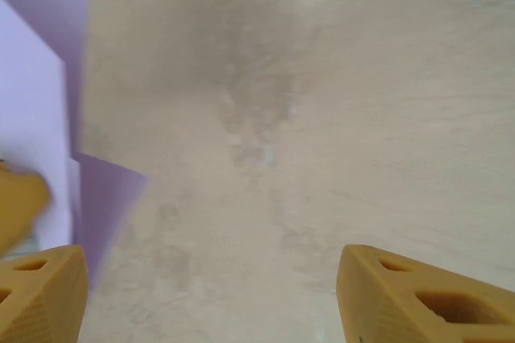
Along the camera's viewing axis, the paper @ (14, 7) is 184 mm out.
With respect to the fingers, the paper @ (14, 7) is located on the left.
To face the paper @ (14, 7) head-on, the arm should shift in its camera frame up.
